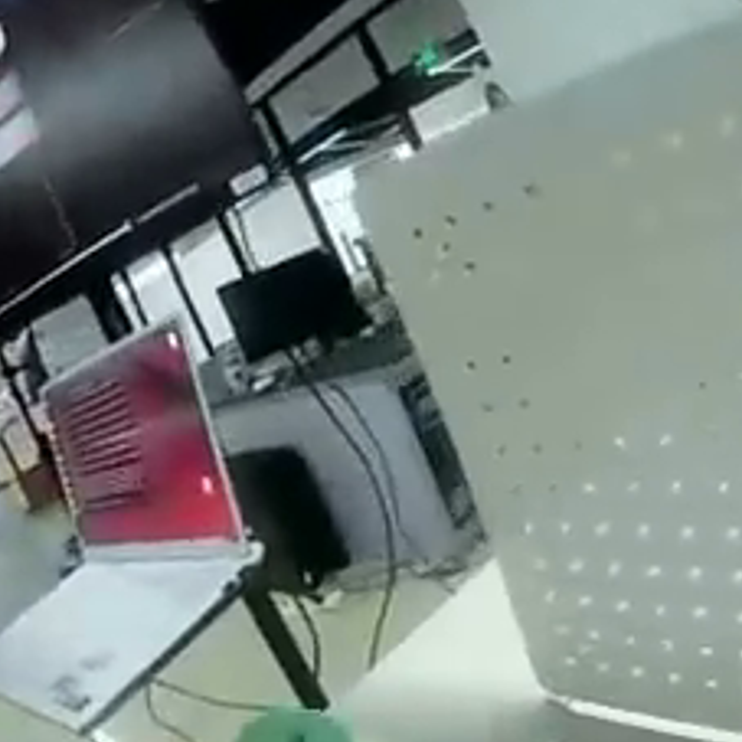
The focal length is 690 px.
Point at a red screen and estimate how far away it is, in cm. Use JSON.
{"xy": [142, 446], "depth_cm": 74.9}
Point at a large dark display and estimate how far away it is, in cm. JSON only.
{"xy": [14, 142], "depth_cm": 57.7}
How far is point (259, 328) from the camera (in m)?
3.108
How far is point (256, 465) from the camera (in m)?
2.831
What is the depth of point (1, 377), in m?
4.505
